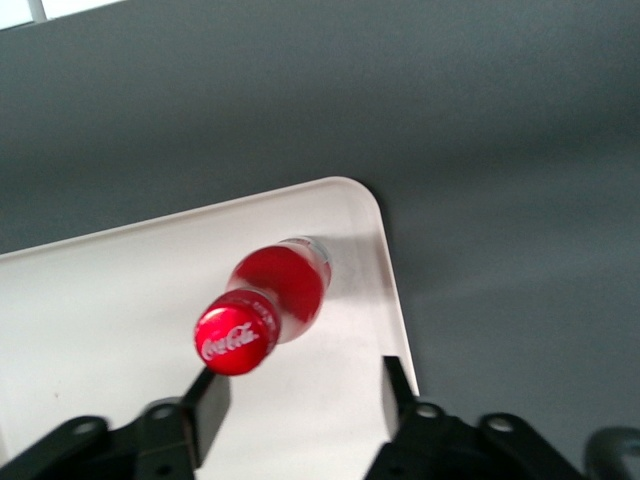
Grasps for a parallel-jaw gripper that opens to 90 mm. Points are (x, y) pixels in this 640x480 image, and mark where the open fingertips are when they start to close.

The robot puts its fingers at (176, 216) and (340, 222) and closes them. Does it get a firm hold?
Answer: No

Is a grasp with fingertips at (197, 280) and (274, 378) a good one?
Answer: Yes

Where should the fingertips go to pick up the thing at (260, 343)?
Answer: [[187, 253], [340, 348]]

